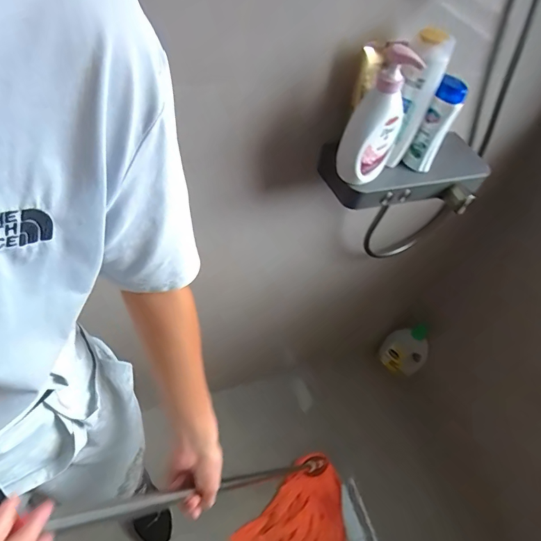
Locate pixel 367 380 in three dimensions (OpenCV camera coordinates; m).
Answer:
(0.452, 0.510, 1.859)

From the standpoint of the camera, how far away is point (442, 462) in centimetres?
167.8

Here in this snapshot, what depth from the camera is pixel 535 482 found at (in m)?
1.460

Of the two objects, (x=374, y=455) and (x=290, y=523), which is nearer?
(x=290, y=523)

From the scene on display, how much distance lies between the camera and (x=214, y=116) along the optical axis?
728 millimetres

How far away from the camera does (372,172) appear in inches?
26.06

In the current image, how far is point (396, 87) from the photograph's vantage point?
1.877 ft

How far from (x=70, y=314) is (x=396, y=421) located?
176.6 cm

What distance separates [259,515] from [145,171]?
1276mm

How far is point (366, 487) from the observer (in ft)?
6.593

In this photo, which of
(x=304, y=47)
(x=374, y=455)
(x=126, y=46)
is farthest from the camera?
(x=374, y=455)

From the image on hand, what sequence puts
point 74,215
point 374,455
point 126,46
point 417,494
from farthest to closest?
point 374,455, point 417,494, point 74,215, point 126,46

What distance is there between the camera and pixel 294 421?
8.088ft

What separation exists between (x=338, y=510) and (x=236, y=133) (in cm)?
122.3

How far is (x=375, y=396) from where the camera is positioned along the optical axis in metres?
1.850

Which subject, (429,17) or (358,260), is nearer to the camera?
(429,17)

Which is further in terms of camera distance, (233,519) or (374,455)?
(374,455)

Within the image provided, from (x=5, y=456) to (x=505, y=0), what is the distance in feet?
3.274

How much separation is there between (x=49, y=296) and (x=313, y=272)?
1.695 metres

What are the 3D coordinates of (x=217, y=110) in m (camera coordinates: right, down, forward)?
(-0.096, -0.289, 0.718)

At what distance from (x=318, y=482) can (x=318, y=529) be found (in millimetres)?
130

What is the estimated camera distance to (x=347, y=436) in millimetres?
2102

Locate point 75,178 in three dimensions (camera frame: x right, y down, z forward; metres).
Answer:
(-0.123, -0.058, 0.251)
